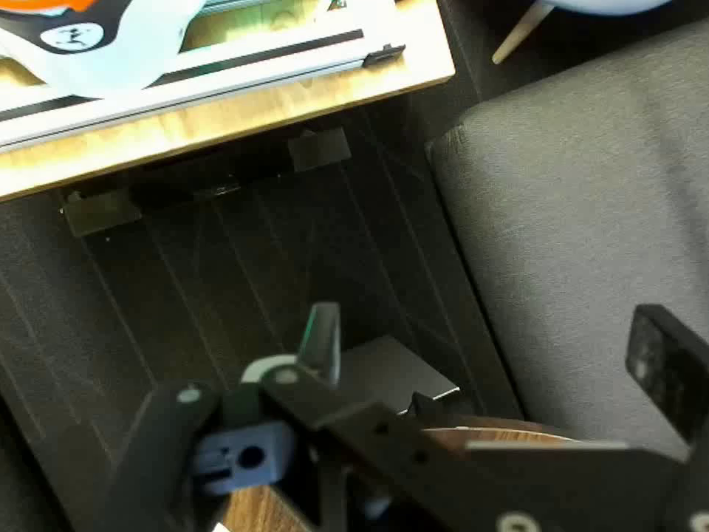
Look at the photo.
Q: Can you tell how far point (145, 317) is from the camera? Reply in plain English.
A: About 134.7 centimeters.
Q: checking depth order, point (14, 508) or the table seen at (255, 509) nearer the camera? Reply in plain English.
A: The table seen at (255, 509), by the look of it.
Q: Point (467, 380) is how far from the camera? Reply in plain English.
A: Its depth is about 149.9 centimeters.
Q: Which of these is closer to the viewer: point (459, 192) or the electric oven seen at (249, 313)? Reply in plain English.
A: I don't see the electric oven anywhere in the frame.
